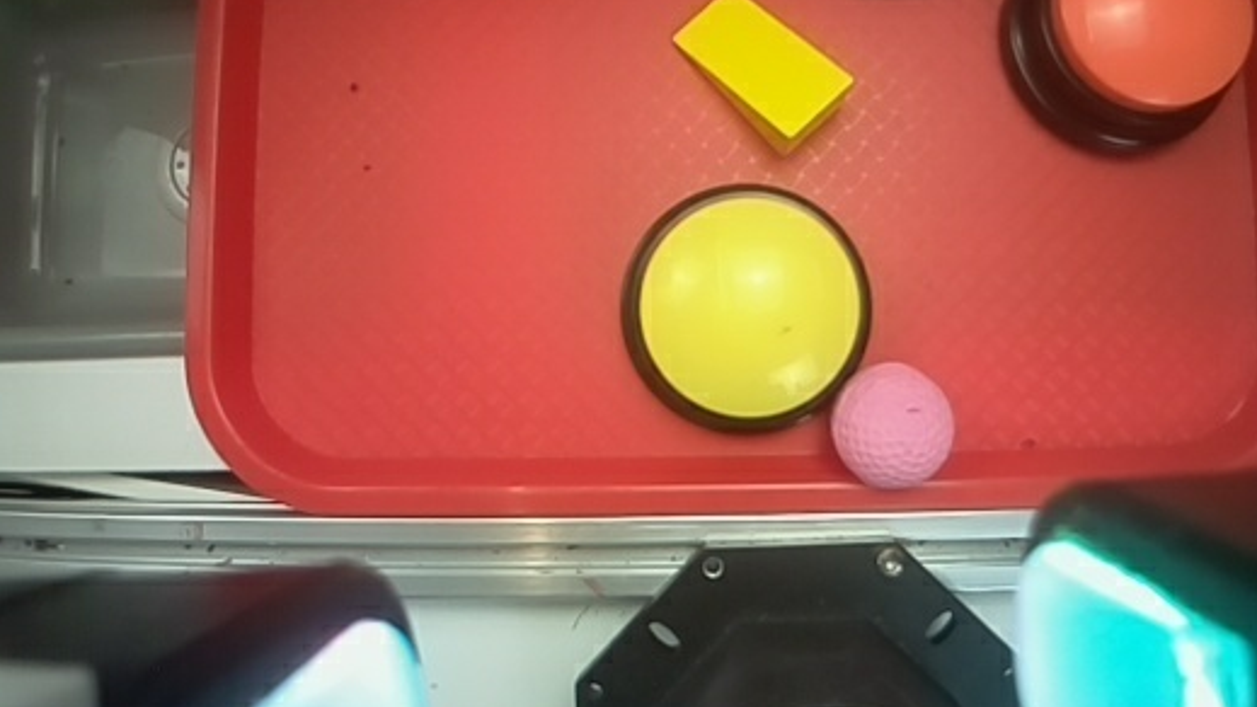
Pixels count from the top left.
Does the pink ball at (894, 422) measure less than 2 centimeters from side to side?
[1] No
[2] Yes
1

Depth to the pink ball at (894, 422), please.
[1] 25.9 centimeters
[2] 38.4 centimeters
1

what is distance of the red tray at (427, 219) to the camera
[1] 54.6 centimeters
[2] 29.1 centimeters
2

